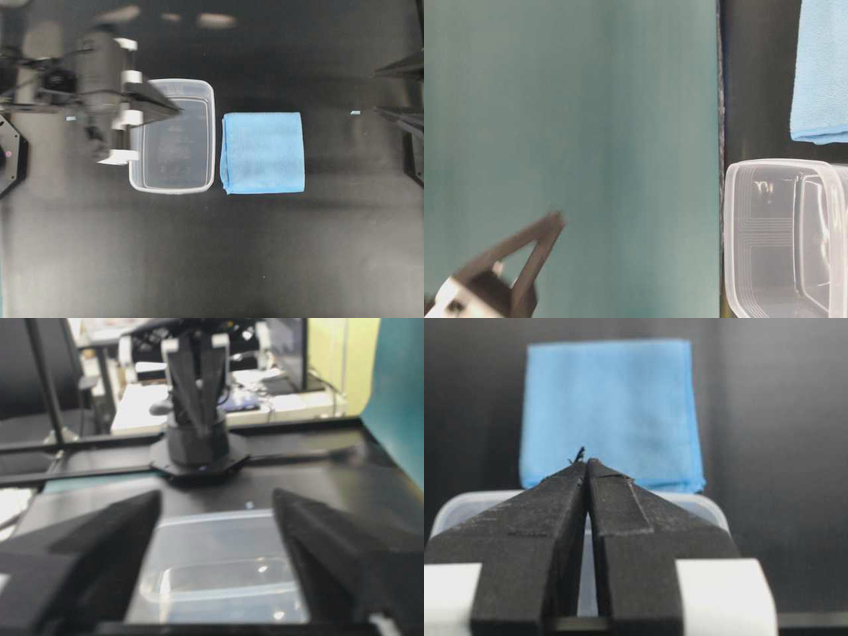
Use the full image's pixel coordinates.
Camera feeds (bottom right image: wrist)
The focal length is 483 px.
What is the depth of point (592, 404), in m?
0.435
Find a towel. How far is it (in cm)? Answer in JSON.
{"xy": [609, 412], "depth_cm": 43.2}
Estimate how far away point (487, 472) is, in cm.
42.3
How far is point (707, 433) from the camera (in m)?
0.429
